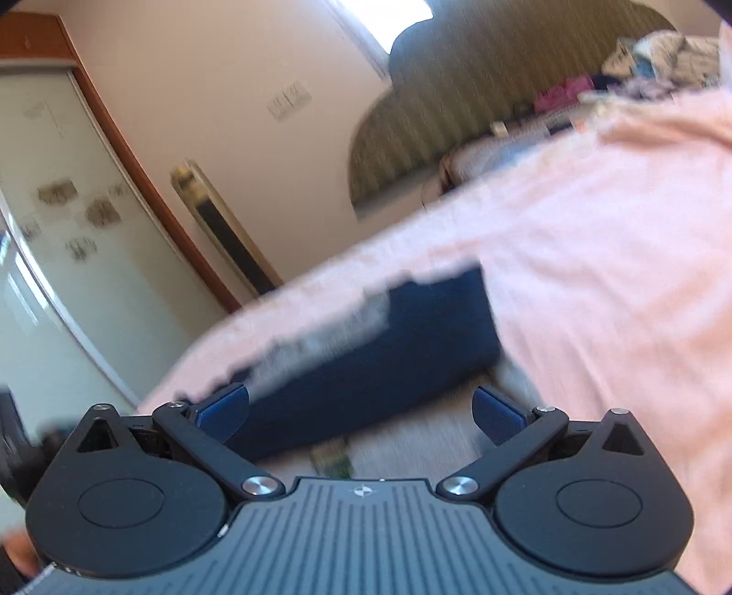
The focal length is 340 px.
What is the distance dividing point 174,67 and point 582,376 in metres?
1.739

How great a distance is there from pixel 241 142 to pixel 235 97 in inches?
8.12

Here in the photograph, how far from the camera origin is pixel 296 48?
1054mm

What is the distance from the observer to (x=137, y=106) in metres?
1.138

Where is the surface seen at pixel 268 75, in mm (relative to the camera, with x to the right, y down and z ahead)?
(-380, -934, 1105)

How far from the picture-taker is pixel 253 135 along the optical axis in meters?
1.214

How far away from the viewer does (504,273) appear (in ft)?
0.887

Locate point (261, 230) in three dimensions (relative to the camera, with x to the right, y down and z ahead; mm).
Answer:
(-426, -322, 1375)

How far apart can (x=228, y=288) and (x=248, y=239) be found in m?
0.398

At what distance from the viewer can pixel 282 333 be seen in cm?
48.4

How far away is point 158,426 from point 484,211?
43.4cm

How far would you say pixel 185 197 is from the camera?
1.120 metres

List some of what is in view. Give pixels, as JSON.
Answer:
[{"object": "glass wardrobe door", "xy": [51, 275]}, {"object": "folded navy sleeve", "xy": [380, 366]}]

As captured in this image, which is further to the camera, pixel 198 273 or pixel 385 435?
pixel 198 273

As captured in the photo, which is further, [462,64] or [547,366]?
[462,64]

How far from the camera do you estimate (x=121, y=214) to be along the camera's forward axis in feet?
3.739

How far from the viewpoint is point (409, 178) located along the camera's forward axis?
125.1 cm

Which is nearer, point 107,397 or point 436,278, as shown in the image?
point 436,278
